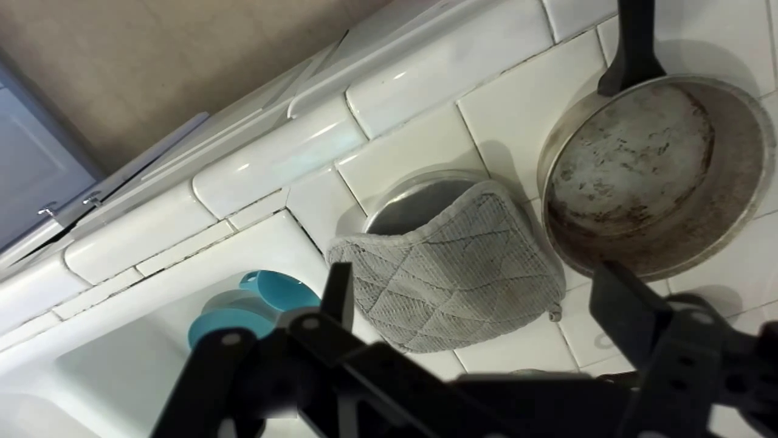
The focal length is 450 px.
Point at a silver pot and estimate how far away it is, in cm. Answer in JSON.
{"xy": [656, 176], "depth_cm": 36.9}
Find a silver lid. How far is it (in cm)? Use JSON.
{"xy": [419, 201], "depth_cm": 35.4}
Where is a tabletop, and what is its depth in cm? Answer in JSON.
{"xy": [408, 149], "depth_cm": 36.1}
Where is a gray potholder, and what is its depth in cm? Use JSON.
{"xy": [456, 279], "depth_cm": 33.9}
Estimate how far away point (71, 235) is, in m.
0.51
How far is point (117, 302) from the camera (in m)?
0.43
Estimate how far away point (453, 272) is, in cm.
33.4
